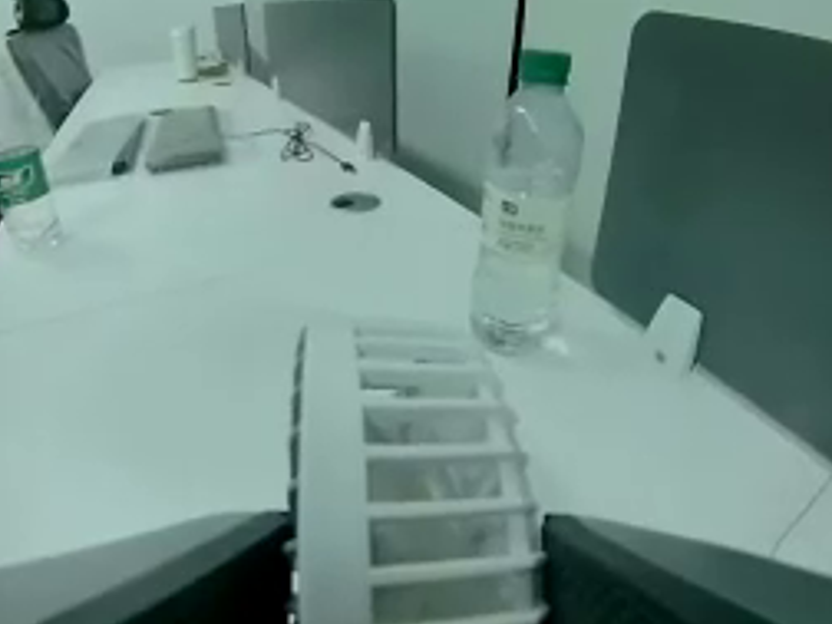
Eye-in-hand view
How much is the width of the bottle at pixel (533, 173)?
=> ~0.055 metres
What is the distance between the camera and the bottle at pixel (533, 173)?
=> ~0.311 metres
